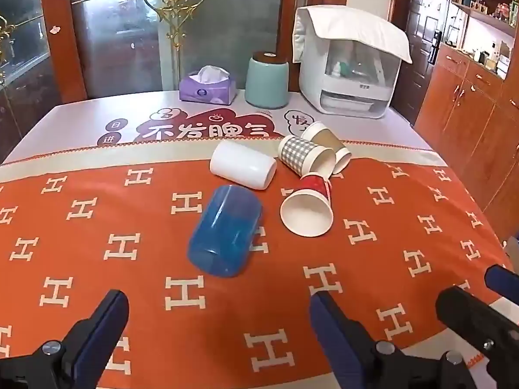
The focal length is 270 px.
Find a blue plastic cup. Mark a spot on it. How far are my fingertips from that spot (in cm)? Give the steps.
Where the fingertips would meet: at (219, 288), depth ≈ 13.1 cm
Blue plastic cup: at (221, 240), depth ≈ 30.2 cm
Forward = object depth − fingertip depth = 30.2 − 13.1 = 17.1 cm
Right of the fingertips ≈ 0.1 cm
Down from the fingertips ≈ -1.0 cm
Total distance = √(forward² + right² + down²) = √(17.1² + 0.1² + (-1.0)²) = 17.1 cm
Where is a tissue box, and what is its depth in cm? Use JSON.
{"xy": [192, 91], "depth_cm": 64.0}
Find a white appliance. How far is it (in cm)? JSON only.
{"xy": [351, 54], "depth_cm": 53.6}
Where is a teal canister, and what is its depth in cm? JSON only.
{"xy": [266, 73], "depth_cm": 57.8}
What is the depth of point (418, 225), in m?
0.39
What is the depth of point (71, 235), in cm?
36.2
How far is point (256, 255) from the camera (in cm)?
34.8
